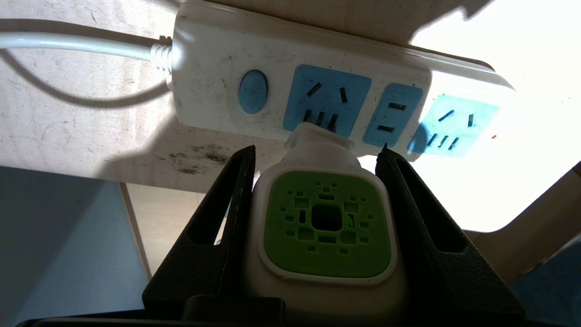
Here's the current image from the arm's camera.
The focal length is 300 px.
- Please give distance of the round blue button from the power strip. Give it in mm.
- 11 mm.
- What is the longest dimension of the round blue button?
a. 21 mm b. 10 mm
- a.
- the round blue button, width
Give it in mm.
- 14 mm.
